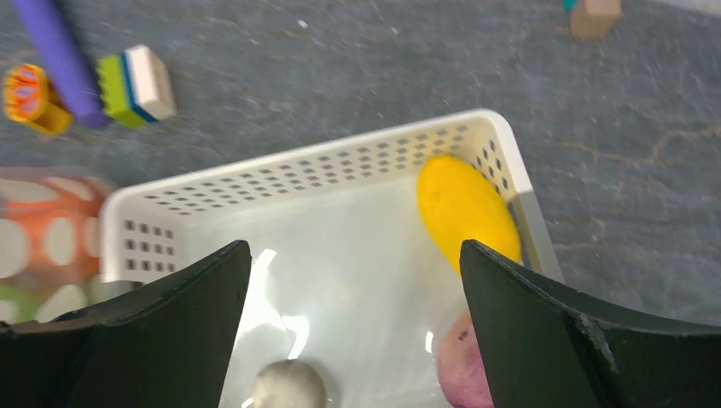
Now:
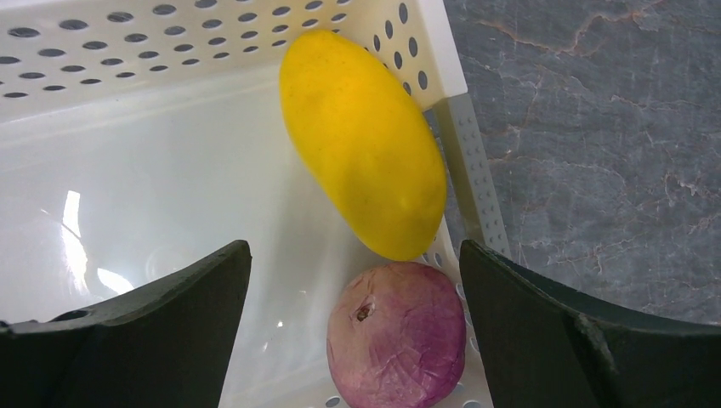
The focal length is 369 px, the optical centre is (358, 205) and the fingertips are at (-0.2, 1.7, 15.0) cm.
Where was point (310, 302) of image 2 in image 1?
[429, 331]
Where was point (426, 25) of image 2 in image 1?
[503, 151]
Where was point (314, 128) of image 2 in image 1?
[436, 212]
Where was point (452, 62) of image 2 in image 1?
[521, 172]
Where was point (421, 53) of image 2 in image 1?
[502, 167]
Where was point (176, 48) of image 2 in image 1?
[358, 168]
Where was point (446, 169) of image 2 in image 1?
[521, 240]
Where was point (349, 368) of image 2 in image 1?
[451, 370]
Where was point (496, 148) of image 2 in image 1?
[582, 235]
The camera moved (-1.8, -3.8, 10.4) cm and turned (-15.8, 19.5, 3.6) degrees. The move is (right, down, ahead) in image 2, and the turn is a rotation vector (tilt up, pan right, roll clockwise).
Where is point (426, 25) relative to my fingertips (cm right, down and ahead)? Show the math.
Same point in image 1: (503, 151)
Lens distortion: small
With the camera's turn undone = (503, 151) rotated by (15.8, -19.5, -3.6) degrees = (369, 42)
Shift in x = 369 - 426 = -57 px
Pixels from centre = 369 - 358 = 11 px
Depth = (focal length * move right - pixels from centre * move ahead) / shift = (369 * (-1.8) - 11 * 10.4) / (-57) = (-664.2 - 114.4) / (-57) = -778.6 / (-57) = 13.7 cm
Right of the camera = (x - centre x) * depth / focal length = (426 - 358) * 13.7 / 369 = 2.5 cm
Down from the camera = (y - centre y) * depth / focal length = (25 - 205) * 13.7 / 369 = -6.7 cm
From the fingertips = (right, down, depth) - fingertips = (2.5, -6.7, 13.7) - (-0.2, 1.7, 15.0) = (2.7, -8.4, -1.3) cm
Between the fingers? no
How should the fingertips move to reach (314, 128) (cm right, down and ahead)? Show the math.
Same point in image 1: (436, 212)
Lens distortion: small, but there's too little parallax to triangulate reliably
Estimated depth: about 15.4 cm
Right of the camera = (x - centre x) * depth / focal length = (314 - 358) * 15.4 / 369 = -1.8 cm
Down from the camera = (y - centre y) * depth / focal length = (128 - 205) * 15.4 / 369 = -3.2 cm
From the fingertips = (right, down, depth) - fingertips = (-1.8, -3.2, 15.4) - (-0.2, 1.7, 15.0) = (-1.6, -4.9, 0.4) cm
Between the fingers? no
